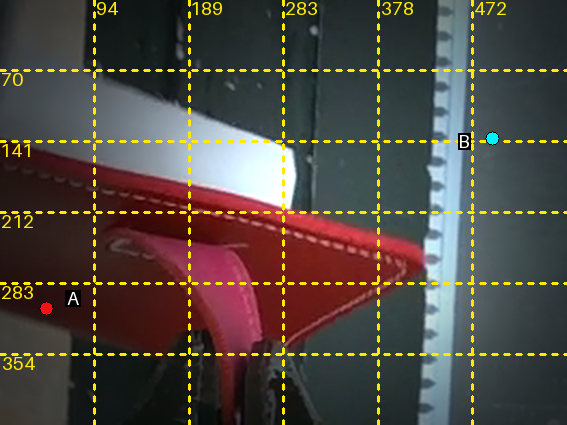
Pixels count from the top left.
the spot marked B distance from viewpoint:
42.0 cm
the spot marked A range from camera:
20.6 cm
